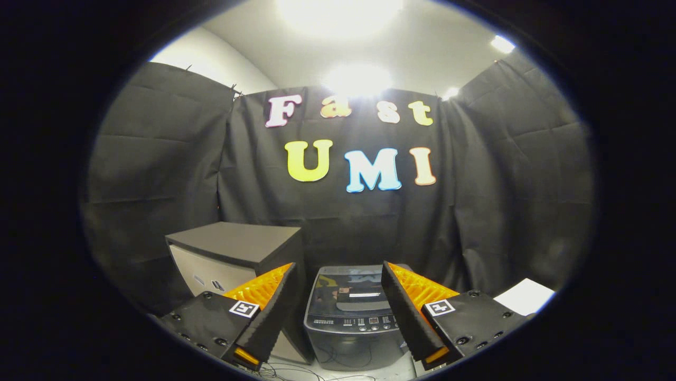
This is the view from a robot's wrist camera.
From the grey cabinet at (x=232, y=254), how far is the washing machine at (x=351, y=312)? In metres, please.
around 0.341 m

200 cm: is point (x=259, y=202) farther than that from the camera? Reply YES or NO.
NO

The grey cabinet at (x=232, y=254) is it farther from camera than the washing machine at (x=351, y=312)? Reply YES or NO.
NO

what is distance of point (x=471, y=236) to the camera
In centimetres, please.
around 83.2 cm

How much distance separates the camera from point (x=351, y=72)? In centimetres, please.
around 204.1 cm

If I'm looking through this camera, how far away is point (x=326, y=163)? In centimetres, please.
around 113.0 cm

